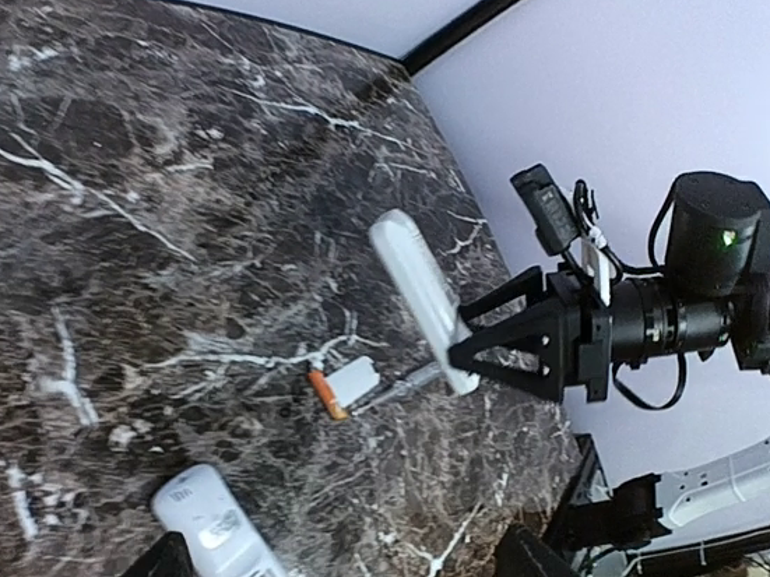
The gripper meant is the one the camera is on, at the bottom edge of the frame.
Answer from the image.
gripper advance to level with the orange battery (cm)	23.7
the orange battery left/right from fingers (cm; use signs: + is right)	-1.7
